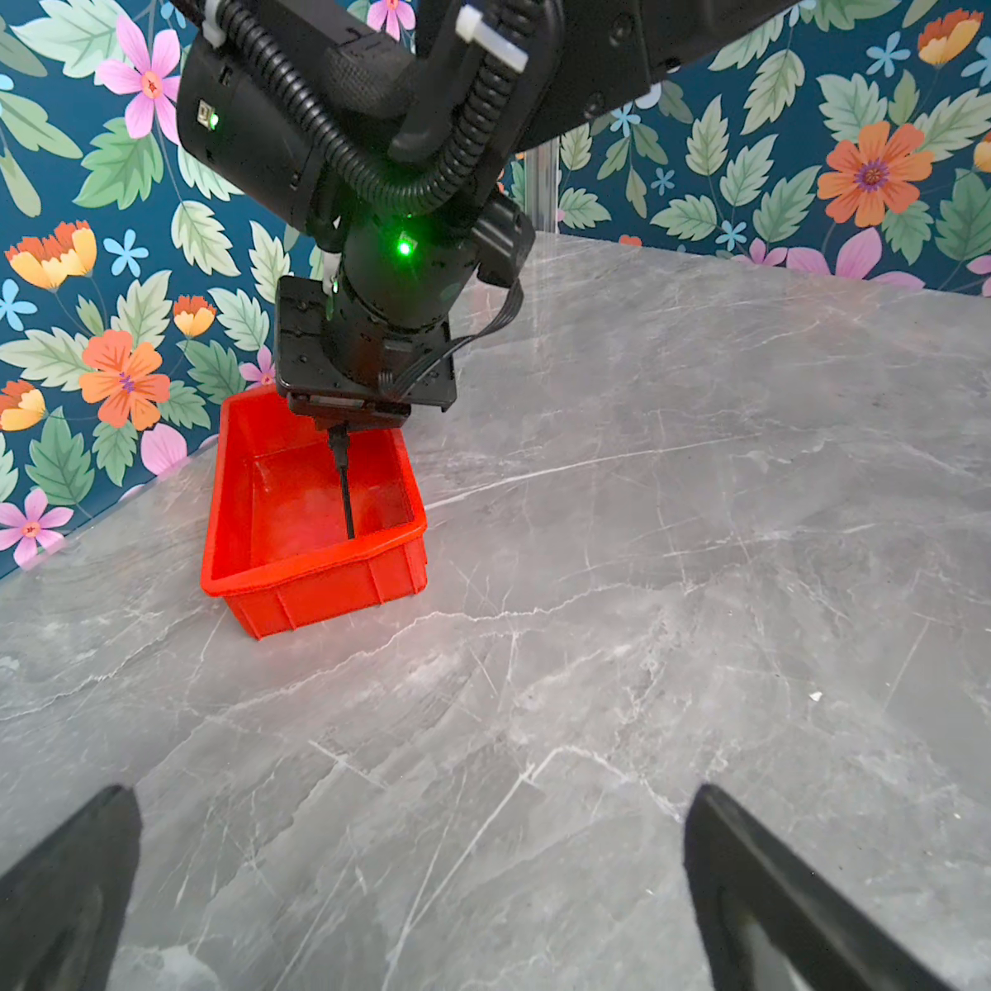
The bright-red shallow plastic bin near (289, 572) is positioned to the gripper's left.
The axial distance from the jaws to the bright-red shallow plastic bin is 199 mm.
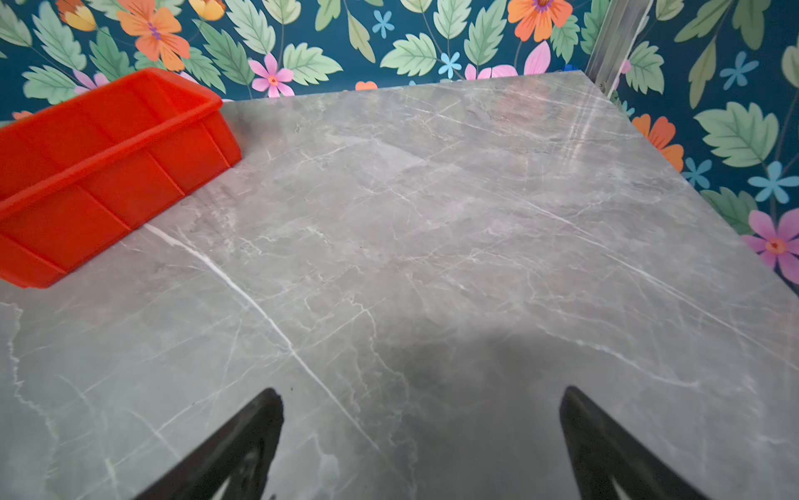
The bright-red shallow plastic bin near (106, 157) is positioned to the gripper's left.
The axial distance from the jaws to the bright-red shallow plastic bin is 148 mm.
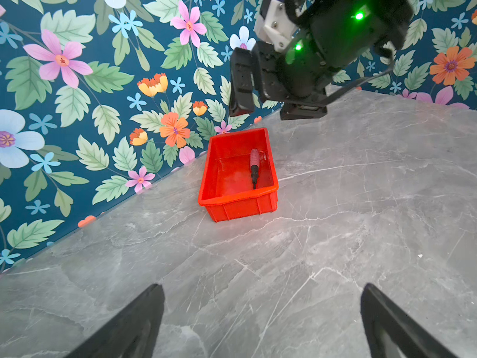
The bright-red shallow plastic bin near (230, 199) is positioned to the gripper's left.
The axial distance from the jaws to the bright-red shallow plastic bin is 208 mm.
